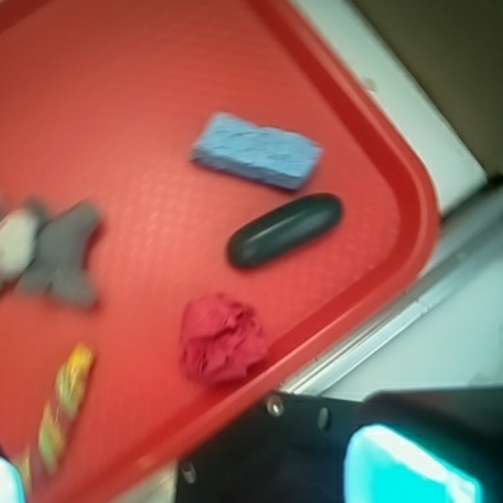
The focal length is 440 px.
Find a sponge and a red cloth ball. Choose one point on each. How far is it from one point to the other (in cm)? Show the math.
Sponge: at (269, 156), depth: about 26.0 cm
Red cloth ball: at (223, 341), depth: about 23.0 cm
Offset in the image plane: about 11.1 cm
Depth offset = 26.0 - 23.0 = 3.0 cm
Straight-line distance = sqrt(offset in the image plane^2 + depth offset^2) = sqrt(11.1^2 + 3.0^2) = 11.5 cm
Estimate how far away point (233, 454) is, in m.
0.242
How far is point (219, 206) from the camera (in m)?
0.271
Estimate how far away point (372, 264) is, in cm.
26.7
